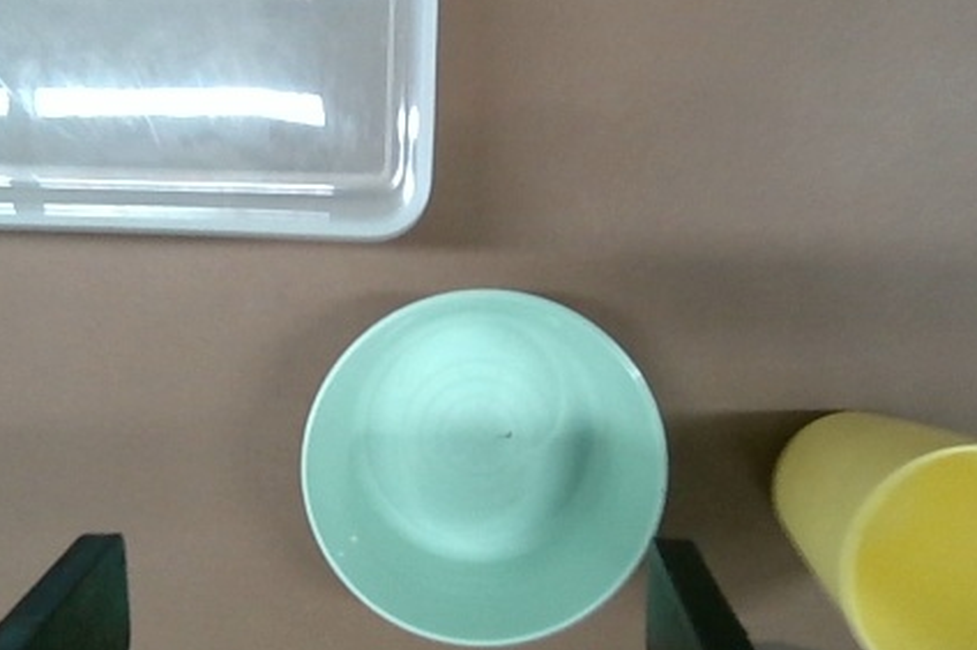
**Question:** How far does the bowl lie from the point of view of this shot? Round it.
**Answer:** 33 centimeters

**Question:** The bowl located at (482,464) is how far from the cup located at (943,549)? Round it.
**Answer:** 16 centimeters

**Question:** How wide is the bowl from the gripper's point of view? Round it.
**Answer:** 12 centimeters

